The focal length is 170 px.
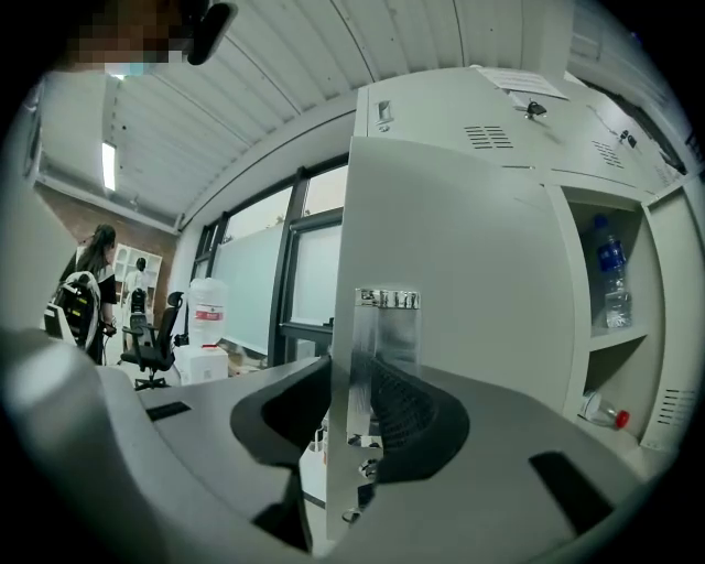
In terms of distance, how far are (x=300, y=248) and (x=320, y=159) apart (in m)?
0.949

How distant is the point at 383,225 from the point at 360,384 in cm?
12.1

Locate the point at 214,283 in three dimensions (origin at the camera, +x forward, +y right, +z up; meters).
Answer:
(1.002, -0.996, -0.035)

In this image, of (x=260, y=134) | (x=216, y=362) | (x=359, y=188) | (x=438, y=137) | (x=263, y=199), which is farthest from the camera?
(x=263, y=199)

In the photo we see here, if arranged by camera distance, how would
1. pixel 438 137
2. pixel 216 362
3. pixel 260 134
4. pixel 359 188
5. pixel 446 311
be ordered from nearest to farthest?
pixel 446 311 < pixel 359 188 < pixel 438 137 < pixel 216 362 < pixel 260 134

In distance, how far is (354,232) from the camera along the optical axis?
125 mm

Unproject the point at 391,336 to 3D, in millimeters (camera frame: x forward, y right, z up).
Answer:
(110, 27, -40)

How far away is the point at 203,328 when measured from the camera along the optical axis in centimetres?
88.3

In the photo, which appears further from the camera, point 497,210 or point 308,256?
point 308,256

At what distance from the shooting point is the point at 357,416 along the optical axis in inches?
3.98

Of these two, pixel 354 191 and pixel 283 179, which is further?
pixel 283 179

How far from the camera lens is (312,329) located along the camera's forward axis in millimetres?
1098

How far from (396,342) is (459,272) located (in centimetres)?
7.2

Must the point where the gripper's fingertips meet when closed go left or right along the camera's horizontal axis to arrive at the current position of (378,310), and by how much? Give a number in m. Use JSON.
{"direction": "right", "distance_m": 0.025}

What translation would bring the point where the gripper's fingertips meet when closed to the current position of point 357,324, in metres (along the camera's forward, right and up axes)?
(0.004, 0.011, 0.022)

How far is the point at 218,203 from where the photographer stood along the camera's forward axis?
6.807 feet

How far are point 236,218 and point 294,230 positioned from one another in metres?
1.614

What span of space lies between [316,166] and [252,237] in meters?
1.073

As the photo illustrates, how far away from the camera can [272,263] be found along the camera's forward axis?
1.483 metres

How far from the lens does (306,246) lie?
1.348m

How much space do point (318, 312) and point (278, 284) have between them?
414 mm

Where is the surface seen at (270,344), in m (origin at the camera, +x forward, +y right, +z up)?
(1.192, -0.647, -0.518)

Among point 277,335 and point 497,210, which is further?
point 277,335

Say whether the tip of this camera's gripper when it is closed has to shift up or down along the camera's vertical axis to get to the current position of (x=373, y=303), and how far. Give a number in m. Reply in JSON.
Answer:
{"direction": "up", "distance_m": 0.036}

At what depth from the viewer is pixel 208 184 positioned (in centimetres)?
193.3

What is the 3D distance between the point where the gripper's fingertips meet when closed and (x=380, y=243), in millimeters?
86

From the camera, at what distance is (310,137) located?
121.4 centimetres
